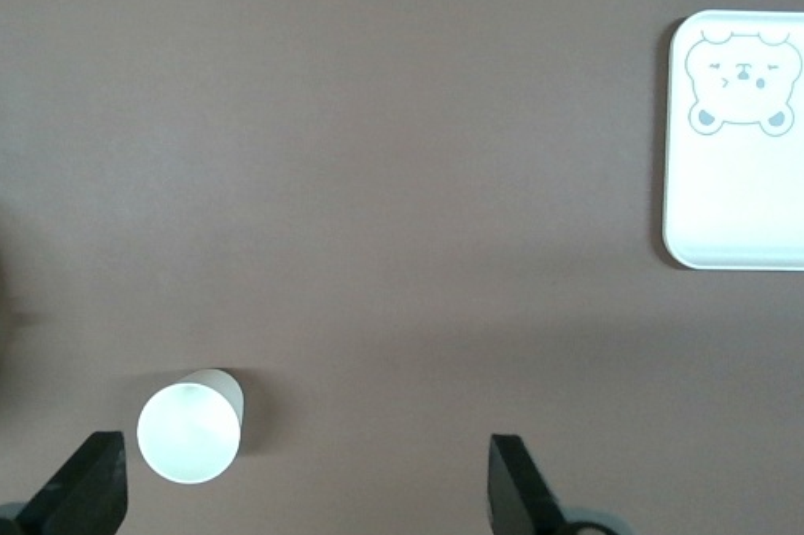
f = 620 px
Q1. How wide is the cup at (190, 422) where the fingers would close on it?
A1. 77mm

